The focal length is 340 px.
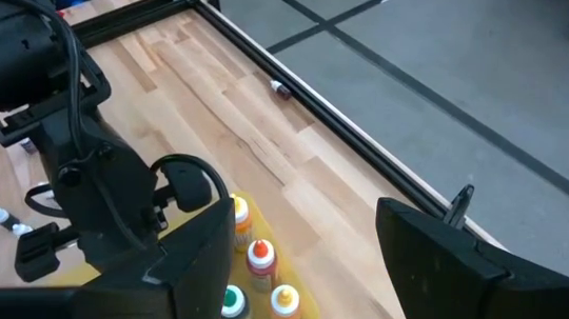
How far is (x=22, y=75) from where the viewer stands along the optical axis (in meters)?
0.236

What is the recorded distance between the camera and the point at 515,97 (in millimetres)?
1848

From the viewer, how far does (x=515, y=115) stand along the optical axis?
177.2 cm

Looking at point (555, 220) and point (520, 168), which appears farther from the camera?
point (520, 168)

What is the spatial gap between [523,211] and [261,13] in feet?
6.190

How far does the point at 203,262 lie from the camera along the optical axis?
2.77 inches

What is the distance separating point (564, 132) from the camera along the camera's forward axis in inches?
67.20

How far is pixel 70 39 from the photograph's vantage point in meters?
0.242

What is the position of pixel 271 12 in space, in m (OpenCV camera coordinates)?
(-0.090, -1.003, 2.316)

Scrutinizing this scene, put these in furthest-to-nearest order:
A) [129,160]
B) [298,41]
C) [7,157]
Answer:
[298,41] → [7,157] → [129,160]

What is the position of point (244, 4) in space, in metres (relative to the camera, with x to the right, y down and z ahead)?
(-0.276, -1.080, 2.372)

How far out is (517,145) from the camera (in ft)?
5.438

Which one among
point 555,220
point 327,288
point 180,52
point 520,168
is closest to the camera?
point 327,288

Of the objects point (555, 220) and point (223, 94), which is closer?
point (223, 94)

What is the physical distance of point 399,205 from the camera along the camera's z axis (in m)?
0.101

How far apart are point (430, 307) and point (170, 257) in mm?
60

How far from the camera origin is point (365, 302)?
42.0 centimetres

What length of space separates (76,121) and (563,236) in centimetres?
175.8

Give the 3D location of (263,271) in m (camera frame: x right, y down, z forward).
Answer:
(-0.022, 0.118, 0.362)

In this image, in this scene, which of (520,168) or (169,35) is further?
(520,168)

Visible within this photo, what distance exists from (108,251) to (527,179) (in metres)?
1.776

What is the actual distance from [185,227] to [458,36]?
2492 millimetres
